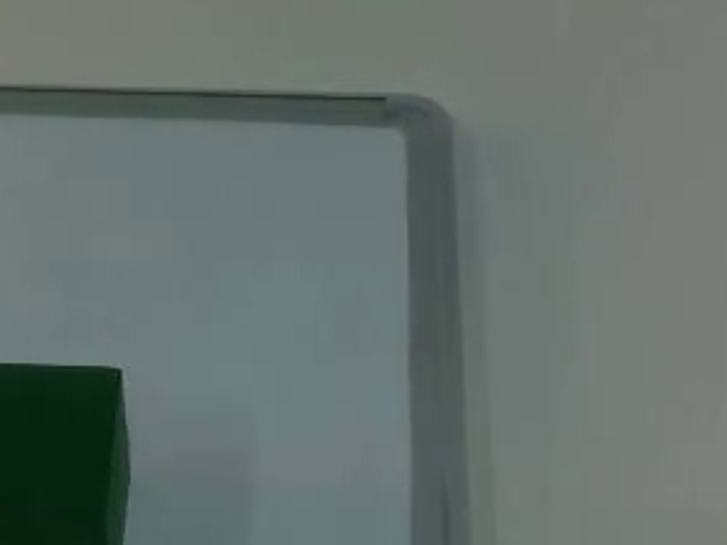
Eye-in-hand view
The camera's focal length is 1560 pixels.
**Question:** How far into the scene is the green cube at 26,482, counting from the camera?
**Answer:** About 39.5 cm from the camera.

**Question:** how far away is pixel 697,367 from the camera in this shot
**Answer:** Roughly 50.4 cm.

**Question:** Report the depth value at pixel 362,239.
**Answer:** It's roughly 53.5 cm from the lens.

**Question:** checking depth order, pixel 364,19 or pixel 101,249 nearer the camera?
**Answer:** Pixel 101,249 is nearer.

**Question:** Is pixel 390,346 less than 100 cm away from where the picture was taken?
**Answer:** yes

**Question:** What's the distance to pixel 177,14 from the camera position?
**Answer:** Somewhere near 62.7 cm.

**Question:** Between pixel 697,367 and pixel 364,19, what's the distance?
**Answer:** Roughly 20.8 cm.

